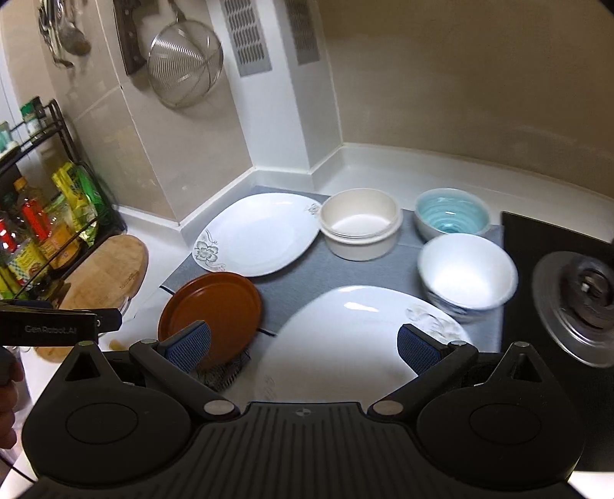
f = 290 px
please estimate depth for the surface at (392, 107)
51.0 centimeters from the camera.
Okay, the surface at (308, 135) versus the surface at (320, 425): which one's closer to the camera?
Looks like the surface at (320, 425).
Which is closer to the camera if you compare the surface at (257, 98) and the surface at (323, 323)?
The surface at (323, 323) is closer to the camera.
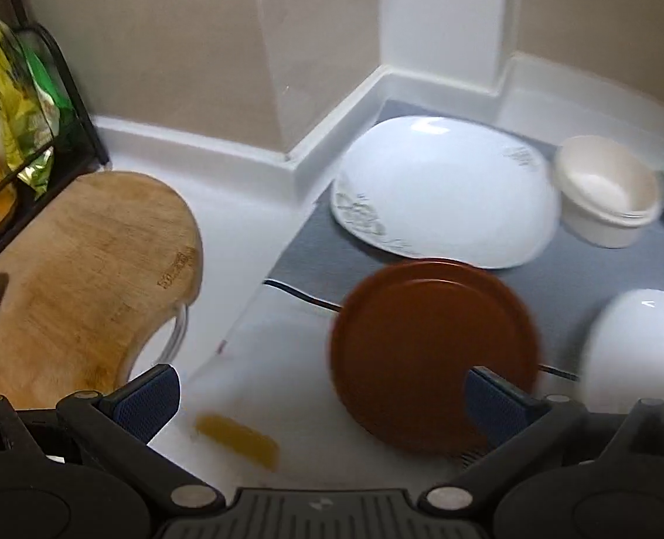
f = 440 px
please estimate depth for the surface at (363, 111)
48.3 centimeters from the camera.
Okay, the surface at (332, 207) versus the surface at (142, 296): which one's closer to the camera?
Looks like the surface at (142, 296).
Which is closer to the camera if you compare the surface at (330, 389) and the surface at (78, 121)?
The surface at (330, 389) is closer to the camera.
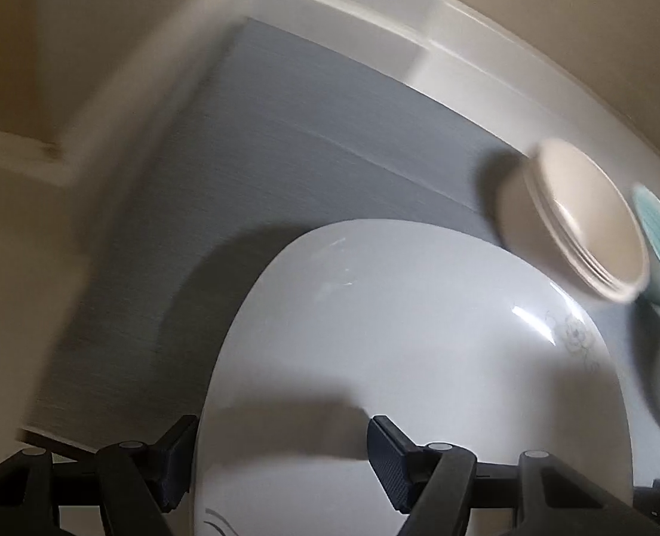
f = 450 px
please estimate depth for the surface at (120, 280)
17.2 centimeters from the camera.
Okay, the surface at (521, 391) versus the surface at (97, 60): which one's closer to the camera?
Looks like the surface at (97, 60).
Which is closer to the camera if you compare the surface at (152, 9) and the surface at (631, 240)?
The surface at (152, 9) is closer to the camera.
